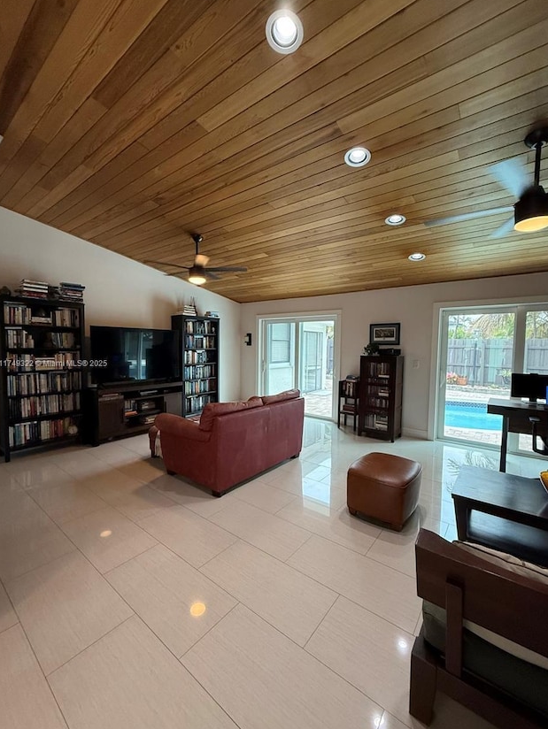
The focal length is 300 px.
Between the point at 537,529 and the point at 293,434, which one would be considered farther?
the point at 293,434

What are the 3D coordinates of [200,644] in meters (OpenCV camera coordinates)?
(-0.35, 1.34, 1.46)

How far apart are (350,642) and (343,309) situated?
4661 millimetres

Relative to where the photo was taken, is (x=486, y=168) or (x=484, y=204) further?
(x=484, y=204)

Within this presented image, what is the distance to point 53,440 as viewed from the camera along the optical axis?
405 centimetres

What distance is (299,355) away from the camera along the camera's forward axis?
247 inches

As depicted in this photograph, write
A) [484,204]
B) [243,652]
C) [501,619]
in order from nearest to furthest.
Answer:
[501,619] < [243,652] < [484,204]

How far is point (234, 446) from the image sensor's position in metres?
2.85

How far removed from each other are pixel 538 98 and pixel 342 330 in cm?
387

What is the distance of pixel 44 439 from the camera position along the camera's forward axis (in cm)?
398

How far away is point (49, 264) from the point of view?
13.7 ft

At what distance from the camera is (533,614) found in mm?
842

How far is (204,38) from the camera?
155 cm

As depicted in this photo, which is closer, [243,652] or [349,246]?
[243,652]

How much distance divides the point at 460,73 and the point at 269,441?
3.08m

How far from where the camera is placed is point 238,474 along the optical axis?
9.73 ft

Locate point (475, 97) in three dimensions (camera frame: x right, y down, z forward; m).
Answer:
(1.15, -1.51, 1.71)

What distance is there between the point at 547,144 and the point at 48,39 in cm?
306

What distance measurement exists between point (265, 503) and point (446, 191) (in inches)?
122

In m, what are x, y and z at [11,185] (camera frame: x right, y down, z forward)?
(-2.81, -1.92, 3.25)

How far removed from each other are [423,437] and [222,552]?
373 cm

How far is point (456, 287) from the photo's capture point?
432 cm

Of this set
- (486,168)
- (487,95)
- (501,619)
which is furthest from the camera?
(486,168)
